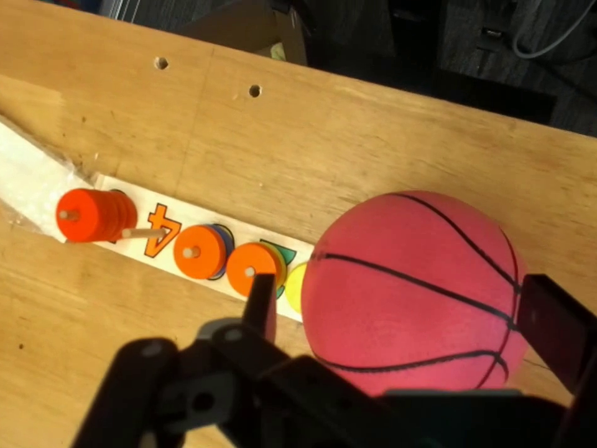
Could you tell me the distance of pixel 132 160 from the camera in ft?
1.19

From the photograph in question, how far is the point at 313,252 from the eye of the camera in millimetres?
238

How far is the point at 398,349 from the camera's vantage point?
0.633 ft

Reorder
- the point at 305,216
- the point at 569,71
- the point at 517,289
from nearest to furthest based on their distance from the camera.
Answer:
the point at 517,289 < the point at 305,216 < the point at 569,71

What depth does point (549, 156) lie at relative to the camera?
278 mm

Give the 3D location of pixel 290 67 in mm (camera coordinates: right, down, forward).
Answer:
(-5, -111, 324)

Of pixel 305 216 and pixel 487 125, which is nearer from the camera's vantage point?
pixel 487 125

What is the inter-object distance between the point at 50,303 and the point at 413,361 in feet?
1.06

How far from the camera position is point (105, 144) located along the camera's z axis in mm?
369

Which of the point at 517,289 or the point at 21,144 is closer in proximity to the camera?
the point at 517,289

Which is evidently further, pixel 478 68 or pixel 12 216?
pixel 478 68

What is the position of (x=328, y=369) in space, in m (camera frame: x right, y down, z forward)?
(0.006, 0.030, 0.094)

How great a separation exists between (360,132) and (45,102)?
0.26m

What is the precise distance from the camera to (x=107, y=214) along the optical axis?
0.32m

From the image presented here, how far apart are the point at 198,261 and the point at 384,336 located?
15.8 centimetres

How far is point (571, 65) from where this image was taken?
3.437 ft

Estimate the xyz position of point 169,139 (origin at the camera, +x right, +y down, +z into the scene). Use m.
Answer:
(-0.098, -0.065, 0.353)

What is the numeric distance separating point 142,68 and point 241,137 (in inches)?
3.92

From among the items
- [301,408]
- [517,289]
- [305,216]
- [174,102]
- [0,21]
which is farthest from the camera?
[0,21]

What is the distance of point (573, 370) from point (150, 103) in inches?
12.92

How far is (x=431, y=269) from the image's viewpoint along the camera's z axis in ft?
0.63

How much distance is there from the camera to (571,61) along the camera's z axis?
104.8 centimetres

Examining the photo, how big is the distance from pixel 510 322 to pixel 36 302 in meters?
0.37
